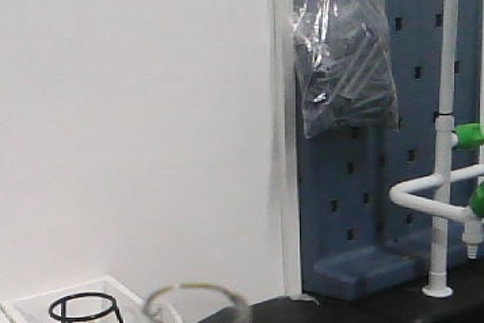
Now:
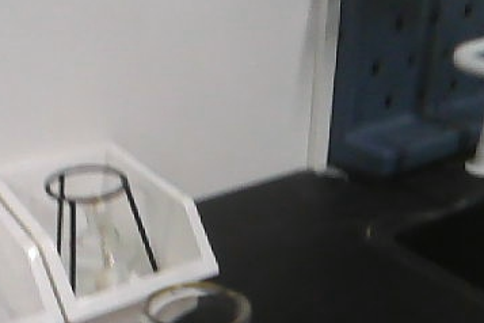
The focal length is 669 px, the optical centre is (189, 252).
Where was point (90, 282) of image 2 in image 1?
out of view
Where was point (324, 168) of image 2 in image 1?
[299, 295]
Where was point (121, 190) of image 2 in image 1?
[111, 311]
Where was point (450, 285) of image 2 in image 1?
out of view
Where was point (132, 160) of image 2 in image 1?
[124, 289]
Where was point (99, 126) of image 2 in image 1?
[98, 263]
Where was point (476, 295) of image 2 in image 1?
out of view
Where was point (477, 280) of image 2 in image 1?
out of view
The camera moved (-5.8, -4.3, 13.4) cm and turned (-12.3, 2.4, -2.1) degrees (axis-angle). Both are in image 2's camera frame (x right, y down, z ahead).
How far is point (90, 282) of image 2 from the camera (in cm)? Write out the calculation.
Same point in image 1: out of view, so can't triangulate
Depth by eye ≈ 68.0 cm
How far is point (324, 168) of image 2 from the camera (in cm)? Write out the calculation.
Same point in image 1: (299, 295)
Lens distortion: small
Without the rotation = (299, 295) rotated by (12.3, -2.4, 2.1) degrees = (272, 154)
Parallax in x = 272 - 324 = -52 px
Pixels from centre = 272 - 189 = 83 px
Depth = (focal length × move right - pixels from centre × move ahead) / parallax = (669 × (-5.8) - 83 × 13.4) / (-52) = (-3880.2 - 1112.2) / (-52) = -4992.4 / (-52) = 96.0 cm
